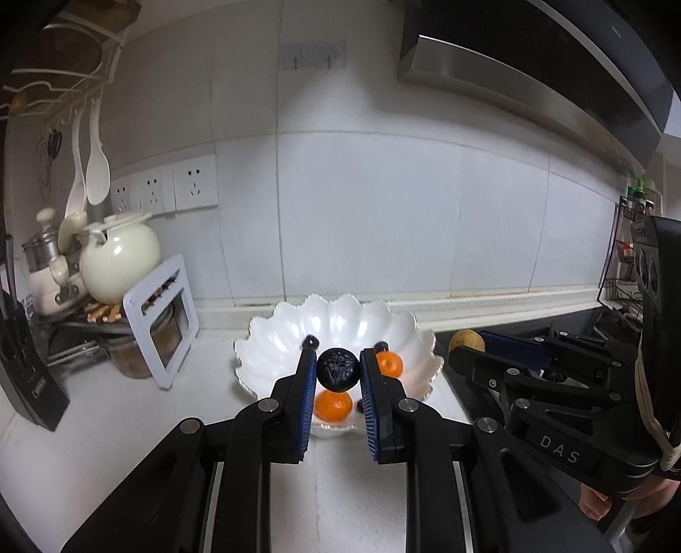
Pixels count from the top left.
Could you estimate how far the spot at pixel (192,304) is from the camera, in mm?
448
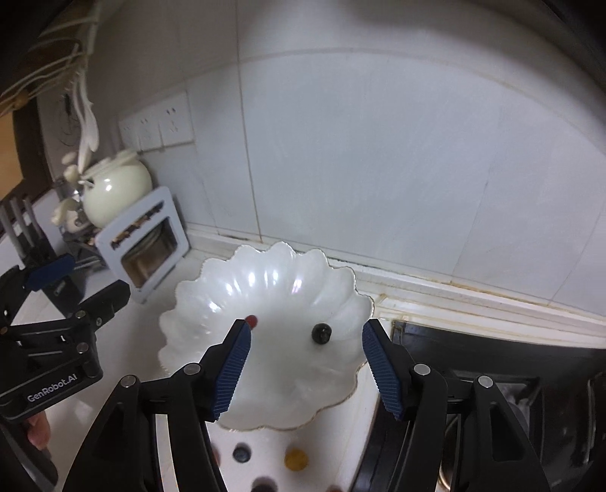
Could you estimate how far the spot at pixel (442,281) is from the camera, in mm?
338
